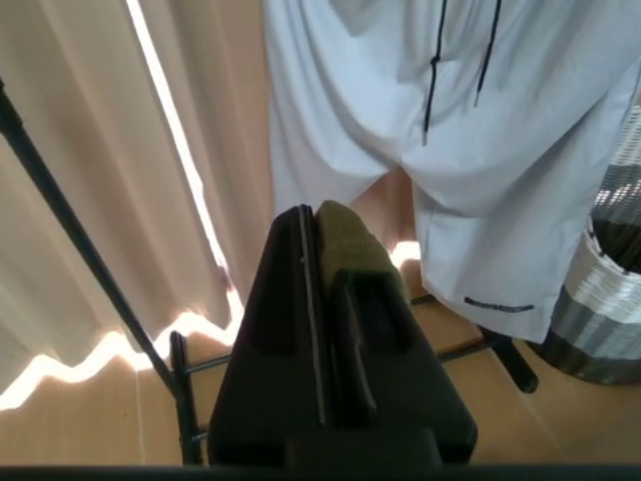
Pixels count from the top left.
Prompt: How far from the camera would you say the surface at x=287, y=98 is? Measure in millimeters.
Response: ~657 millimeters

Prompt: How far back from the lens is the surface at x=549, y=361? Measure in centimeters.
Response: ~98.5 centimeters

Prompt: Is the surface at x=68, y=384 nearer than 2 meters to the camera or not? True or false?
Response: True

